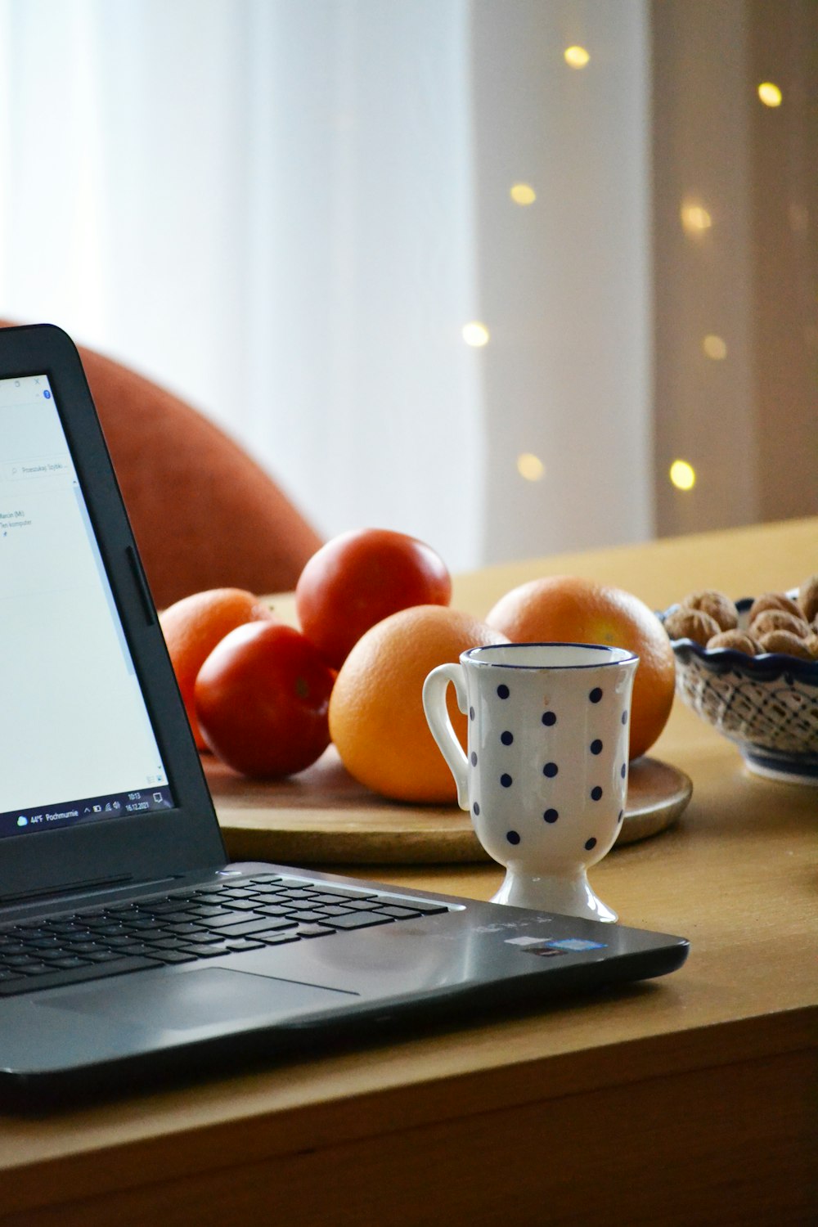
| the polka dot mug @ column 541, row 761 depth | 92 cm |
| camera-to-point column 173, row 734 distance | 100 cm |
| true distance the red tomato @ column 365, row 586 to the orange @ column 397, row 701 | 12 cm |
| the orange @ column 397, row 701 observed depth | 108 cm |
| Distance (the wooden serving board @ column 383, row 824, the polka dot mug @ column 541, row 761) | 16 cm |
